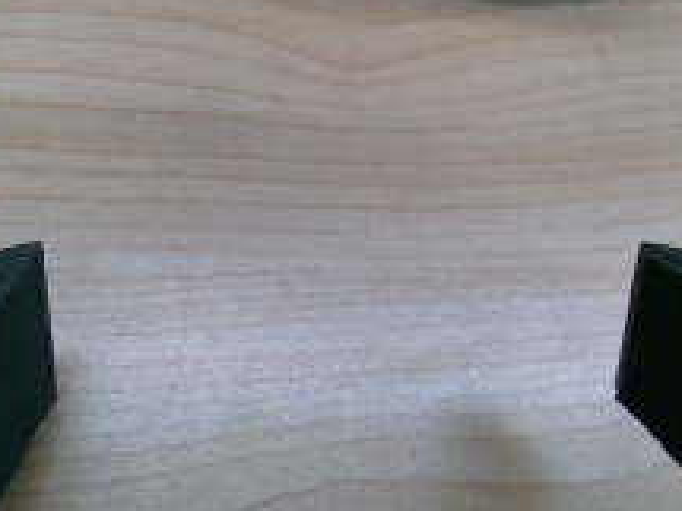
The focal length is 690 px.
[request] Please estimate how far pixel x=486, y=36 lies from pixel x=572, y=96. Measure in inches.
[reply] 0.9 inches.
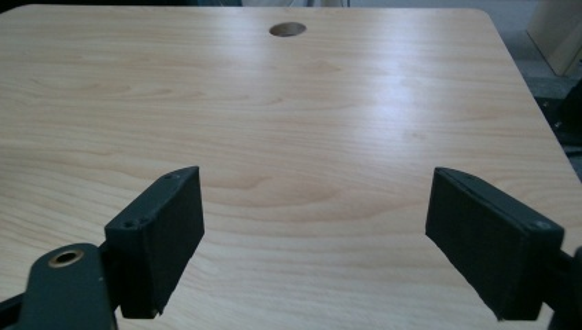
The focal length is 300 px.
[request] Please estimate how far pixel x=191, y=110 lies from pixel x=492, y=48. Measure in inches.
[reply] 12.6 inches.
